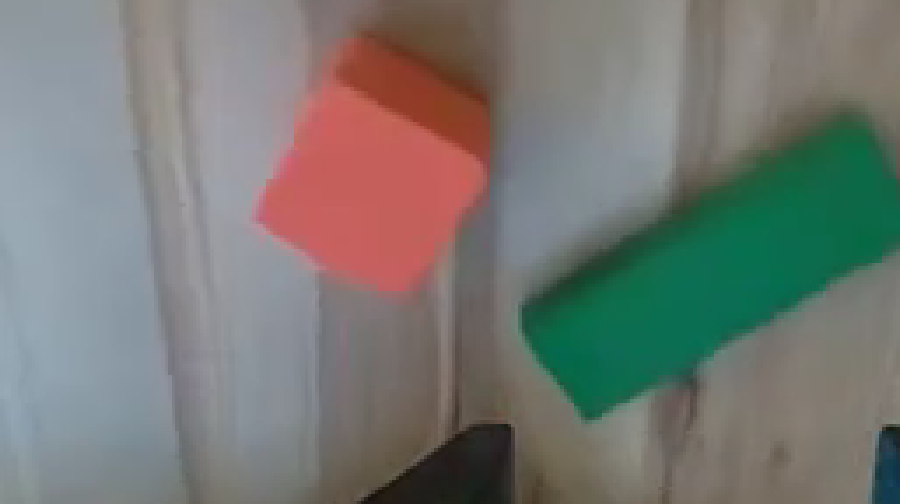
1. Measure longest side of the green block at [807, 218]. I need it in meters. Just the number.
0.075
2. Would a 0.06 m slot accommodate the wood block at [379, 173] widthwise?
yep
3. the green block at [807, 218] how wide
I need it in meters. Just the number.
0.027
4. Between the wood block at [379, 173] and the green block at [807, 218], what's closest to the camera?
wood block
